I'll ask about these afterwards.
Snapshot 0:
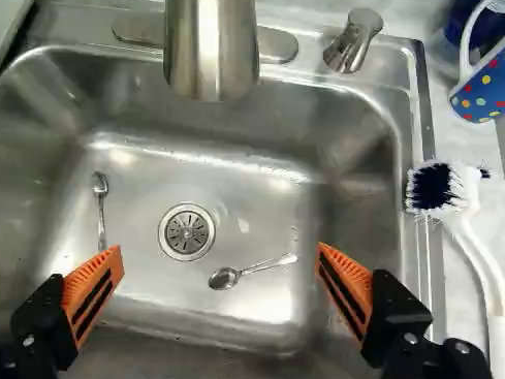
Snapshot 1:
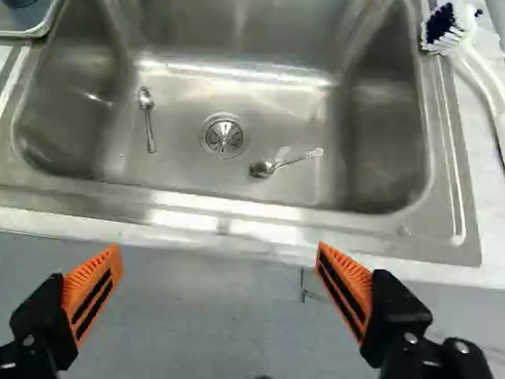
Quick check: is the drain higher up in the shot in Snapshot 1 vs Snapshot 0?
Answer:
Yes
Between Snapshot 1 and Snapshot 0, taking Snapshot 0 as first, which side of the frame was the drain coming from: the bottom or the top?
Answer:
The bottom
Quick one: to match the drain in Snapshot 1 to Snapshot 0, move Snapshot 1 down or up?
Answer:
Down
